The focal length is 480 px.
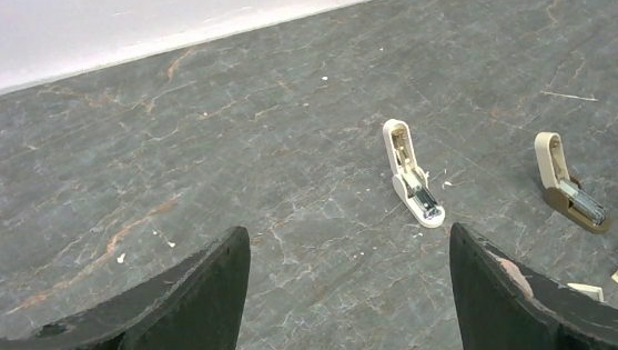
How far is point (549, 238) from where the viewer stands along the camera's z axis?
1.448ft

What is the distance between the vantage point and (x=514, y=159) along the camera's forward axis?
1.670 ft

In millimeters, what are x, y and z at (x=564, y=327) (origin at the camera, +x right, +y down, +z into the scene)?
(39, 23, 69)

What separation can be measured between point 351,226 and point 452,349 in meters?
0.149

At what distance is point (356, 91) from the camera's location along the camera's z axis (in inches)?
23.73

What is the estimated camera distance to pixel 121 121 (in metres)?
0.601

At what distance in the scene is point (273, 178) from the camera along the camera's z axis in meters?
0.521

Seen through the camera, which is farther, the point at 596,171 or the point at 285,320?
the point at 596,171

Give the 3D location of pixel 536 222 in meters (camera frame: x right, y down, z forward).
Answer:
(0.225, 0.047, 0.454)

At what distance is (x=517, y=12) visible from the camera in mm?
696

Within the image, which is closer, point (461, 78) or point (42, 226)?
point (42, 226)

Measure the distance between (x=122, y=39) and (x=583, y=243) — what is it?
635 mm

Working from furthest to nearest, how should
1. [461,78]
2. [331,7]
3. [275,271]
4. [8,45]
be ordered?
[331,7], [8,45], [461,78], [275,271]

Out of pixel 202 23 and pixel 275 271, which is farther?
pixel 202 23

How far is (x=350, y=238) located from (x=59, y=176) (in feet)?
1.085

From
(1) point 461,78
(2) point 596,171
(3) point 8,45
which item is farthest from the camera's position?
(3) point 8,45

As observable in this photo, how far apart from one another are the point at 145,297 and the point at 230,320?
39 mm

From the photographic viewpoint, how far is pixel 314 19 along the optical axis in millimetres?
720

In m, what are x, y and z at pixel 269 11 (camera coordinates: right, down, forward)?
(-0.059, -0.244, 0.727)

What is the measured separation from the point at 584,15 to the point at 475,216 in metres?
0.432

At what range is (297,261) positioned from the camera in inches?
17.80

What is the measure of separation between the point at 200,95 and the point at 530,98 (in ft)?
1.362

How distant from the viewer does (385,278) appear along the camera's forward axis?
432 mm
